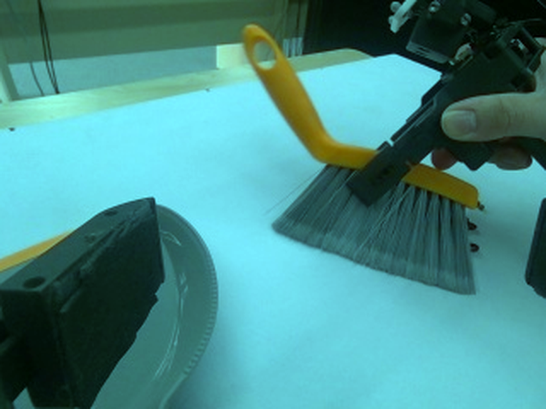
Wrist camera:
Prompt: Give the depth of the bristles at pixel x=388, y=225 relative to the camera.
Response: 25.3 cm

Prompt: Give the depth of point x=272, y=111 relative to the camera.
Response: 42.9 cm

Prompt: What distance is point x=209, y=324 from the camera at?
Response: 17.2 cm

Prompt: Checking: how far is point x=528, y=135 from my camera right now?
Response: 19.8 cm

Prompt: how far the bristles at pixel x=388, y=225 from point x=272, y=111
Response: 22.9 cm

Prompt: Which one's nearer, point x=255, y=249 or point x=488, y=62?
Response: point x=488, y=62

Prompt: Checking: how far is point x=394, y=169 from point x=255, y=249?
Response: 10.8 cm

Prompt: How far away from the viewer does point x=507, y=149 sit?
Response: 23.1 cm

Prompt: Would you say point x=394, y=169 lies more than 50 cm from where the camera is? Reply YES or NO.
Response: NO

